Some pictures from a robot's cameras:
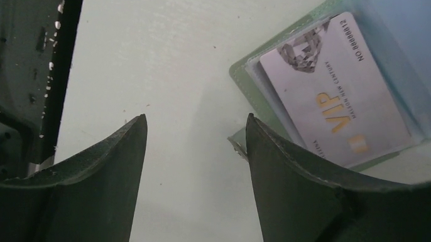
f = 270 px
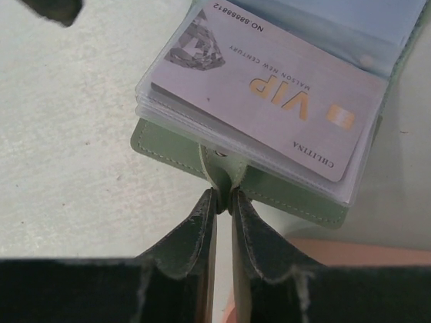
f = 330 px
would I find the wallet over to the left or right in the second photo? right
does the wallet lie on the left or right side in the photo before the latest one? right
